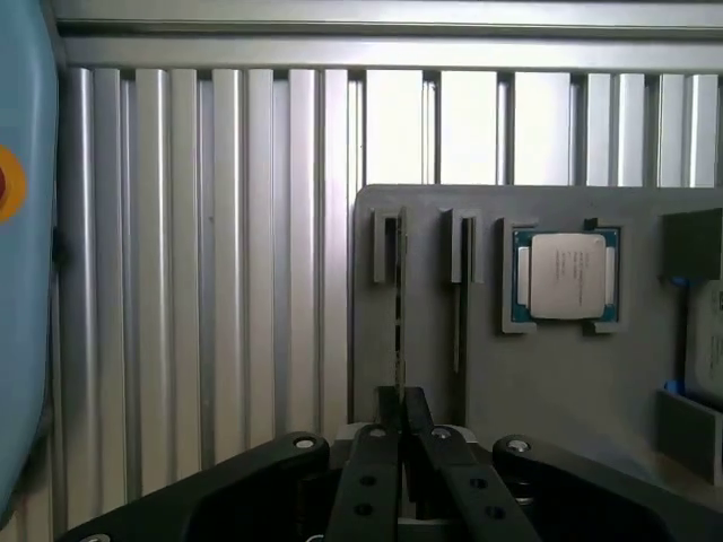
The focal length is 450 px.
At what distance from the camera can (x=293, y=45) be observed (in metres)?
0.23

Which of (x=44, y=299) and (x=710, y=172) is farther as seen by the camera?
(x=710, y=172)

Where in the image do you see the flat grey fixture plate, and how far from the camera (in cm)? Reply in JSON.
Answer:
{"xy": [588, 384], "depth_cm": 23.2}

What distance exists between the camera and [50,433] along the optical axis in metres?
0.23

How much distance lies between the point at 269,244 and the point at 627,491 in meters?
0.19

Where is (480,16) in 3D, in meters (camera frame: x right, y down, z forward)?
(0.063, -0.137, 0.233)

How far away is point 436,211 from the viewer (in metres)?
0.23

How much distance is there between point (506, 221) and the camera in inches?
8.61

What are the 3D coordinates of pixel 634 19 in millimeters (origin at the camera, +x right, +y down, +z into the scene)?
(146, -137, 235)

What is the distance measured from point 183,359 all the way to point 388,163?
0.15 meters

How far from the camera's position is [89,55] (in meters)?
0.23

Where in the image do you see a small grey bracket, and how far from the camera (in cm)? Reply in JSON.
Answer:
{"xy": [388, 243], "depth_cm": 21.8}

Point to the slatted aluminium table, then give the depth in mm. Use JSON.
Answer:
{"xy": [226, 282], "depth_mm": 235}

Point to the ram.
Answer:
(398, 328)

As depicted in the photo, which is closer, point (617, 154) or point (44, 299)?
point (44, 299)

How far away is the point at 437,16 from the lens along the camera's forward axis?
23.2 centimetres

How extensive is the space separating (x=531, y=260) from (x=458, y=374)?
2.64 inches

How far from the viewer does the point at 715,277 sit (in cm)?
19.7

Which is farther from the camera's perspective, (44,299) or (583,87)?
(583,87)

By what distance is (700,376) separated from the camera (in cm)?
21.7

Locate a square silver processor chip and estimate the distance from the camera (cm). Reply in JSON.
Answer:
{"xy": [568, 274], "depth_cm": 21.7}

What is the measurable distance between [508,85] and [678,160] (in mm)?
101
